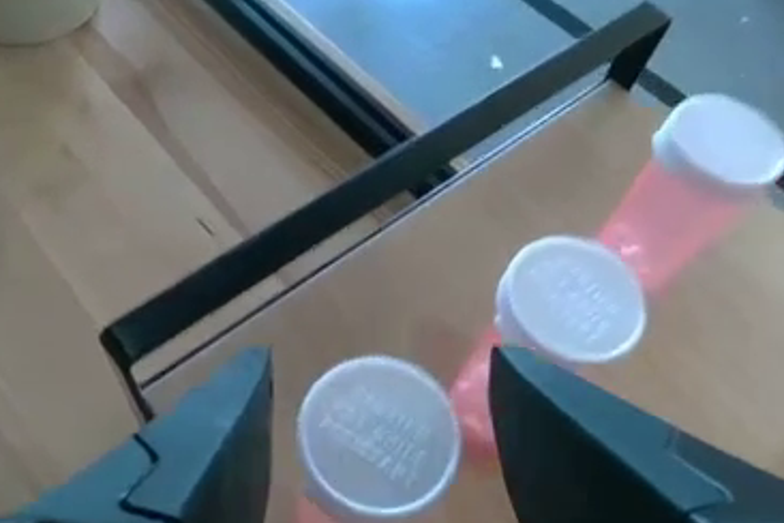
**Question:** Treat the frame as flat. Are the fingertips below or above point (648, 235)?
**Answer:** below

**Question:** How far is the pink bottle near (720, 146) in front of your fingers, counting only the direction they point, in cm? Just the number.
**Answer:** 5.7

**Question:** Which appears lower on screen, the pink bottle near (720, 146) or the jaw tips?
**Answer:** the jaw tips

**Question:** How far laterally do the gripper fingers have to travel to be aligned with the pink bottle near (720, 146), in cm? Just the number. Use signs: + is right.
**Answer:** 7.7

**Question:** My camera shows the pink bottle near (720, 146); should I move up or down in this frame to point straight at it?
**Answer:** up

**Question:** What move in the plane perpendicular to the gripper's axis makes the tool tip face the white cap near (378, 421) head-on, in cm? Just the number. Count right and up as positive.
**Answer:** [-0.2, -1.0]

